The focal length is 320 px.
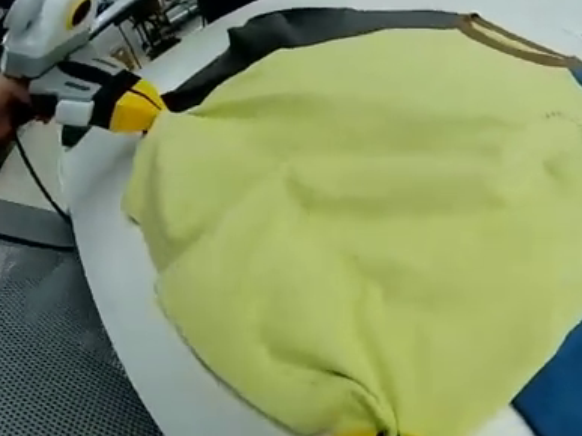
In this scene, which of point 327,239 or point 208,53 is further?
point 208,53

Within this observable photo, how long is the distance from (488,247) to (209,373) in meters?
0.142

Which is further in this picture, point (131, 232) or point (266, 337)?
point (131, 232)

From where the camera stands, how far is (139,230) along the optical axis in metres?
0.206

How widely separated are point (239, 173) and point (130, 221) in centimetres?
10.0

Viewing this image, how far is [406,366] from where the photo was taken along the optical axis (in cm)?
10.2

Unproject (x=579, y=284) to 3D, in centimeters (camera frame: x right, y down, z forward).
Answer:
(12.9, 2.4, 9.8)

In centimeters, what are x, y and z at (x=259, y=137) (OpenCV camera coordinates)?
(-2.2, -5.1, 19.8)

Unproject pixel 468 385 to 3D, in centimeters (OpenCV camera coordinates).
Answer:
(6.4, 6.2, 9.2)

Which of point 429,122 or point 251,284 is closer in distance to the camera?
point 251,284

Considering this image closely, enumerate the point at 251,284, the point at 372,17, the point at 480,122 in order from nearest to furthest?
the point at 251,284, the point at 480,122, the point at 372,17

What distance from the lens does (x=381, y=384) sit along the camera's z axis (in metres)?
0.101

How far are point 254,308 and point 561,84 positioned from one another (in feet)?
0.949

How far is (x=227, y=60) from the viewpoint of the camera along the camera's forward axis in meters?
0.295

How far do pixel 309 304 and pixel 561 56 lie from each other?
0.346 meters

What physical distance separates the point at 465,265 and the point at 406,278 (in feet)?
0.087

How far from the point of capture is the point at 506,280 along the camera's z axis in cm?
10.9

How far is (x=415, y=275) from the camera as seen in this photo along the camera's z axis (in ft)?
0.395

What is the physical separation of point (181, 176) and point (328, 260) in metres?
0.111

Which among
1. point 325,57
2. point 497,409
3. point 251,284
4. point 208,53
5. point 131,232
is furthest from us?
point 208,53

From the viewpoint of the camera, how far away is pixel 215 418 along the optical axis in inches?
4.83

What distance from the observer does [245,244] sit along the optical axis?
0.151 metres

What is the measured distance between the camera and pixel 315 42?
0.283 metres
